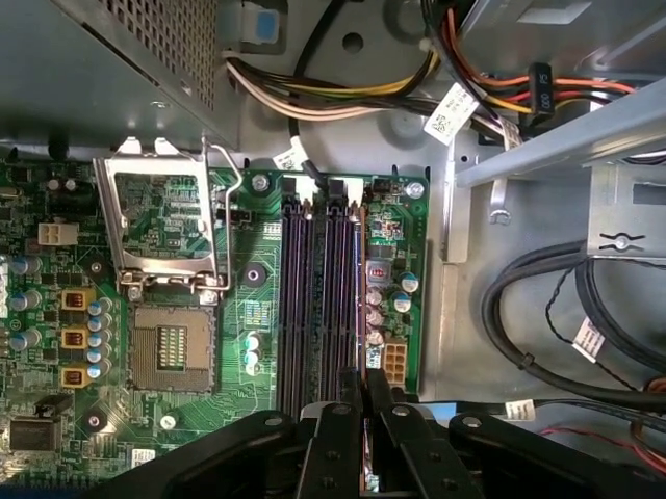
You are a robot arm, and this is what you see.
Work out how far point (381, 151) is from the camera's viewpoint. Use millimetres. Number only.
202
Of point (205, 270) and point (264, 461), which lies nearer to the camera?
point (264, 461)
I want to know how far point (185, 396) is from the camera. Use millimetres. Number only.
198
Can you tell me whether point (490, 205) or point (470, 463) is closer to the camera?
point (470, 463)
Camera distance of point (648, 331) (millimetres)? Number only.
207
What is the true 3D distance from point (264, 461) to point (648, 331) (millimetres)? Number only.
209
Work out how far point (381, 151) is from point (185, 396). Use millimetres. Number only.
153
